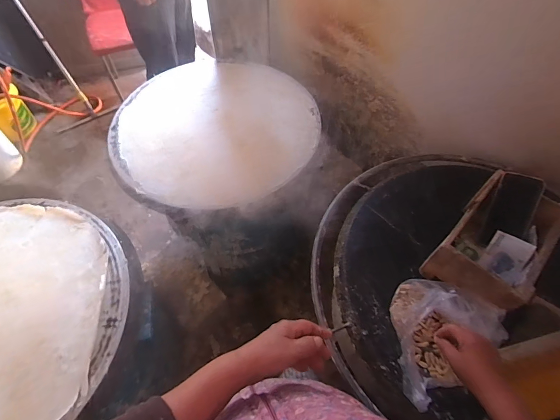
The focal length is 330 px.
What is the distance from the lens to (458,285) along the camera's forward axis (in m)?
0.641

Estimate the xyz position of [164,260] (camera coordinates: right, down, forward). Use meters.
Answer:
(-0.500, 0.218, 1.432)

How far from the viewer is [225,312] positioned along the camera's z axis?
56.39 inches

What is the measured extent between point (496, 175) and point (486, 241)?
0.146m

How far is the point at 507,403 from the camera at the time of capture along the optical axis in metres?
0.435

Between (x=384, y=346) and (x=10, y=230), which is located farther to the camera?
(x=10, y=230)

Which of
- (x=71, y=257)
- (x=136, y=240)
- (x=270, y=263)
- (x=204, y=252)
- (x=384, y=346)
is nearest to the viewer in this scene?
(x=384, y=346)

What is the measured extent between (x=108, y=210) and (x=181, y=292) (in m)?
0.671

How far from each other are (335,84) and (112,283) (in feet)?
3.579

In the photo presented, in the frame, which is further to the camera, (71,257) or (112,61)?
(112,61)

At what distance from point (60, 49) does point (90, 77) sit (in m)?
0.227

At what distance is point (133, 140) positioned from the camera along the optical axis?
0.971 meters

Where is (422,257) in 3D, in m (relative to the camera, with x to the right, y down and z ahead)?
(0.325, 0.109, 0.736)

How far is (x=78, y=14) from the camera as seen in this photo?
2.061 meters

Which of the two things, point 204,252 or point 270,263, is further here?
point 270,263

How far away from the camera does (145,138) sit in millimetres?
969

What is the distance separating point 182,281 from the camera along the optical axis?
132.9cm

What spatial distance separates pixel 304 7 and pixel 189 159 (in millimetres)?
817

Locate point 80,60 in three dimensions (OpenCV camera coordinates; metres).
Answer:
(-1.339, -1.001, 2.220)

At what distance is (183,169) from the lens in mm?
902

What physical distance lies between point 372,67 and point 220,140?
2.122ft

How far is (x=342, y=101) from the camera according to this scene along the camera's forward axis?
1.367 metres

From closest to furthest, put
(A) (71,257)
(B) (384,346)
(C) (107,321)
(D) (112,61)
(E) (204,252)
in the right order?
1. (B) (384,346)
2. (C) (107,321)
3. (A) (71,257)
4. (E) (204,252)
5. (D) (112,61)
